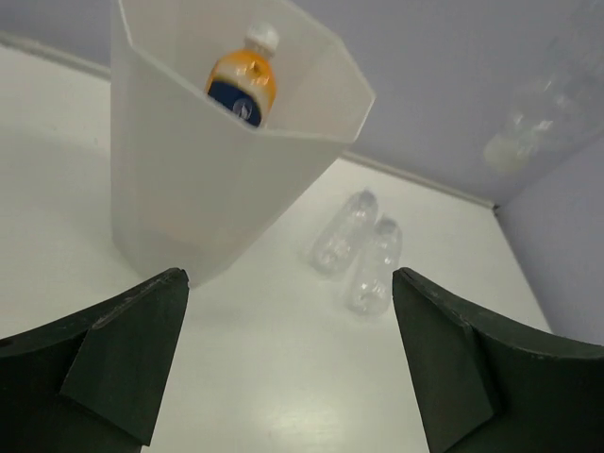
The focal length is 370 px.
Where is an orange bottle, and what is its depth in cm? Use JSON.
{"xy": [242, 84], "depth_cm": 32.4}
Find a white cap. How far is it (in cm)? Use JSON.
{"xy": [262, 33], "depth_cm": 33.9}
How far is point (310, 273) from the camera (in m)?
0.557
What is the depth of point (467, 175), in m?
0.918
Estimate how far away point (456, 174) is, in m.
0.910
